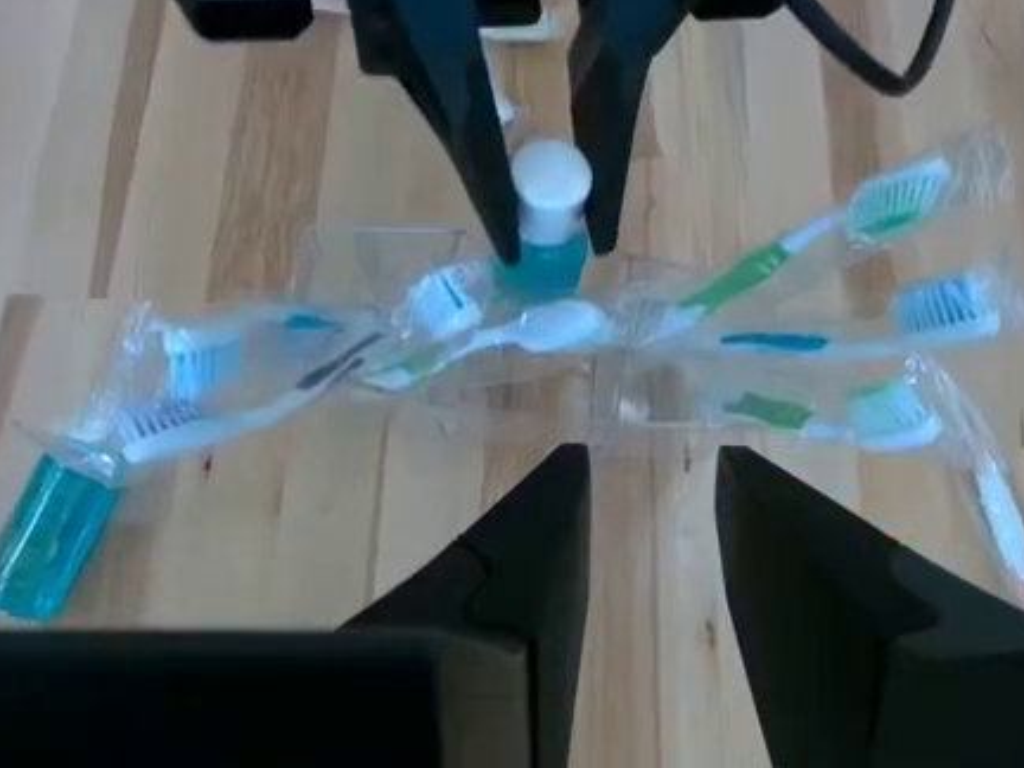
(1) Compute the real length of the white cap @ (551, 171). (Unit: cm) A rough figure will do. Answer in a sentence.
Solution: End to end, the white cap @ (551, 171) spans about 3 cm.
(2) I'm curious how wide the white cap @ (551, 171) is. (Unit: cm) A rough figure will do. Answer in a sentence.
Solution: The white cap @ (551, 171) is roughly 2 cm across.
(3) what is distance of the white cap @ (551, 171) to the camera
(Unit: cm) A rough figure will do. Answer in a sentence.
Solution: Along the camera's viewing axis, the white cap @ (551, 171) is 20 cm out.
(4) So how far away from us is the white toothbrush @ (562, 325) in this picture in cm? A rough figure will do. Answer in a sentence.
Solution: From the viewpoint of this photo, the white toothbrush @ (562, 325) is 20 cm away.
